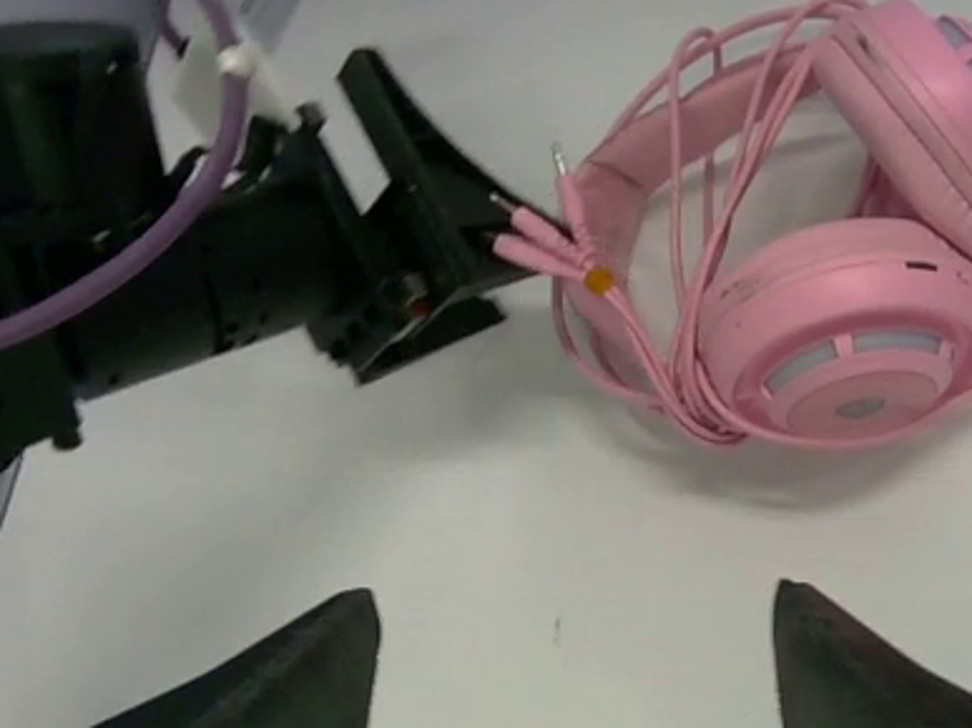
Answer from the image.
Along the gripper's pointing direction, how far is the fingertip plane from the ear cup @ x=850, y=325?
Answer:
161 millimetres
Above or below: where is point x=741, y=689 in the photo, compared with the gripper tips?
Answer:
below
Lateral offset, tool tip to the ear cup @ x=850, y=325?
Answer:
83 millimetres right
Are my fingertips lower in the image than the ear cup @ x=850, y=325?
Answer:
yes
